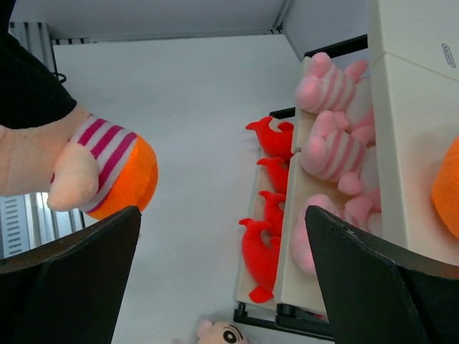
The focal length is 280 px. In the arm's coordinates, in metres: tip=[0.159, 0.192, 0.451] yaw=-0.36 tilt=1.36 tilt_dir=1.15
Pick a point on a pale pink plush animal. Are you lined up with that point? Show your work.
Pale pink plush animal: pixel (330, 89)
Spot straight below the gripper: (161, 289)
Error right in the picture ≈ 0.217 m
Error up in the picture ≈ 0.279 m
Picture right, in the arm's axes = (cos(yaw), sin(yaw)) = (cos(-0.36), sin(-0.36)) = (0.936, -0.352)
Picture up, in the arm's axes = (-sin(yaw), cos(yaw)) = (0.352, 0.936)
Move = error right * picture right + error up * picture up = 0.217 * (0.936, -0.352) + 0.279 * (0.352, 0.936) = (0.301, 0.185) m
Target = tip + move = (0.159, 0.192) + (0.301, 0.185) = (0.460, 0.377) m
Distance to move = sqrt(0.301^2 + 0.185^2) = 0.353 m
Lined up (within 0.02 m)? 0.353 >= 0.02, so no
